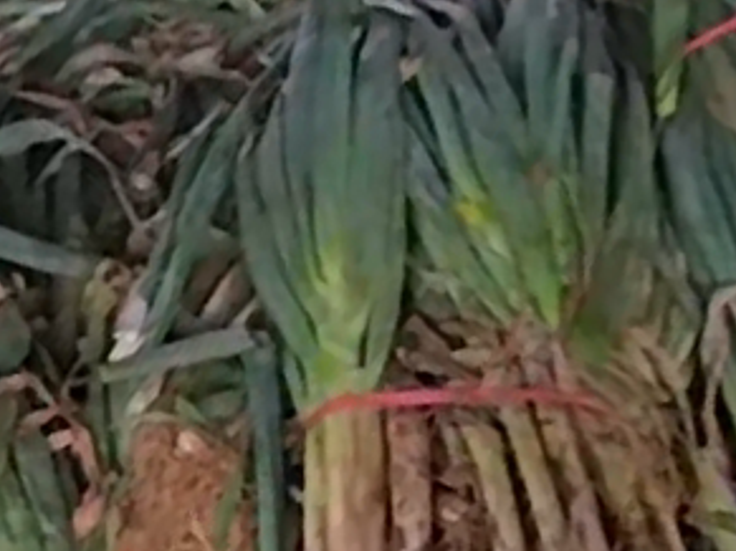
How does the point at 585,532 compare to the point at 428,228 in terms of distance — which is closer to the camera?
the point at 585,532

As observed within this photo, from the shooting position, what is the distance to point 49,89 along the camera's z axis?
64.35 inches

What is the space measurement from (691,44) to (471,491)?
57.4cm

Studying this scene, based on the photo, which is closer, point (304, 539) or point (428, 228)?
point (304, 539)

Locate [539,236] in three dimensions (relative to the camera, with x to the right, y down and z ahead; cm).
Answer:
(12.9, -2.9, 106.9)

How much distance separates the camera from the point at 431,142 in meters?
1.148

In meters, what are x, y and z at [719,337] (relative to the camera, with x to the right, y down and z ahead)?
(0.273, 0.049, 1.104)

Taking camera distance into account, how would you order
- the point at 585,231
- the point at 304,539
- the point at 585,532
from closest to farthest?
the point at 585,532 < the point at 304,539 < the point at 585,231

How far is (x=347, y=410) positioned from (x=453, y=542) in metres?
0.127

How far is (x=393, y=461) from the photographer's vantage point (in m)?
0.924

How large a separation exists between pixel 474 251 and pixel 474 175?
82 millimetres

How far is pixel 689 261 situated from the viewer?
1.152m

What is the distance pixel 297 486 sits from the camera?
1.003m

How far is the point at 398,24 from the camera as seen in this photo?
4.223 feet

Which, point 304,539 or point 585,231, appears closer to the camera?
point 304,539

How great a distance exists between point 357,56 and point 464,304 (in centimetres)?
30.7

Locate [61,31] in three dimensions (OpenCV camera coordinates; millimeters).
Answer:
(-412, -328, 1905)

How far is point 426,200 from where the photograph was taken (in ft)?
3.600

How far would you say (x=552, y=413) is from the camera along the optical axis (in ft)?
3.080

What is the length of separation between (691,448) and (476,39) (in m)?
0.412

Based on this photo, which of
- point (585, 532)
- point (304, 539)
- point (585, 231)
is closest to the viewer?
point (585, 532)

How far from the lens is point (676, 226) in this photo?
117.9cm

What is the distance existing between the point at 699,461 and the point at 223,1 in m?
1.138
